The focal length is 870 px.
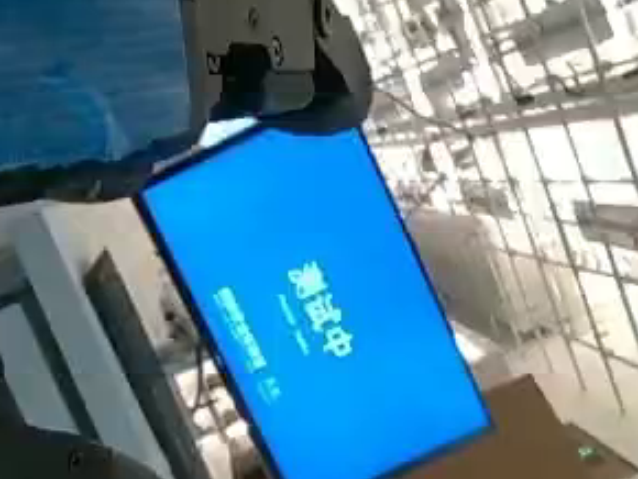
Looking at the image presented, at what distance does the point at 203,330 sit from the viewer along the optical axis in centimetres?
121.7

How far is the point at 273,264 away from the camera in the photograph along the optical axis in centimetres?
122.6

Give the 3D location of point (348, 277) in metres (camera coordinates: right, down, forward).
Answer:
(0.040, 0.056, 1.241)

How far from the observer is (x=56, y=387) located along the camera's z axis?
103.6cm

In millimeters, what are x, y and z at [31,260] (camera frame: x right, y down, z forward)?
(-356, 25, 1039)

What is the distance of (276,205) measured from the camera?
4.021 feet

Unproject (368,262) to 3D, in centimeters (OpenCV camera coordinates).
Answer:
(6.7, 3.4, 124.5)

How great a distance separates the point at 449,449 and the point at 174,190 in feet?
1.786

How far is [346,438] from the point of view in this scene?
1244 mm

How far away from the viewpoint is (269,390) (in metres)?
1.229

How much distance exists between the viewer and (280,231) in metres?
1.227

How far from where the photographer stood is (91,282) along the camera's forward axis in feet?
3.693

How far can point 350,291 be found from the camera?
1242mm
